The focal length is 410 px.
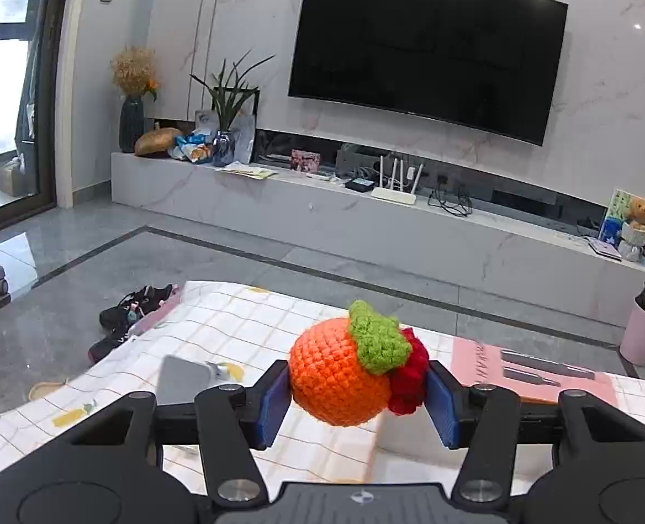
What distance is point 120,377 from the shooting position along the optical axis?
474mm

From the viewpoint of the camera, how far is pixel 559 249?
158.7 centimetres

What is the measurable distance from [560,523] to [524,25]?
6.385 ft

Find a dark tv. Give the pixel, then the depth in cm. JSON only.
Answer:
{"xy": [429, 53], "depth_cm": 163.4}

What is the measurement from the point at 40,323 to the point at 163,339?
1.005 m

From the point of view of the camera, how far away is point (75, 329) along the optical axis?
1212mm

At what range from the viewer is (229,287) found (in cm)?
72.2

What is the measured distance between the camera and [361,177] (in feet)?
6.539

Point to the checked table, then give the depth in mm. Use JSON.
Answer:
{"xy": [227, 323], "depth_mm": 621}

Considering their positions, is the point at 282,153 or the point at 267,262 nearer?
the point at 267,262

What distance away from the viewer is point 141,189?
218.4cm

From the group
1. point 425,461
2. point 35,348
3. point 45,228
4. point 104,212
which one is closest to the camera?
point 425,461

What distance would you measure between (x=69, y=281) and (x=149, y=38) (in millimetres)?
1593

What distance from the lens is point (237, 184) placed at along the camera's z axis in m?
1.979

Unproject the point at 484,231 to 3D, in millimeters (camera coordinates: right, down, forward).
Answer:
(689, -133, 1678)

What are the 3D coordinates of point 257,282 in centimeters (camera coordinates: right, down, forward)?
(-26.0, 8.3, 164.3)

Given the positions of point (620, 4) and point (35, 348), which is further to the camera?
point (620, 4)

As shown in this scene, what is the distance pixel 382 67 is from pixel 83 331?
162.5cm

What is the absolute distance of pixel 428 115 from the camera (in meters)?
1.747

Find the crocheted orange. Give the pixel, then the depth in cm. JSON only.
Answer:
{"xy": [340, 371], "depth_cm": 13.3}
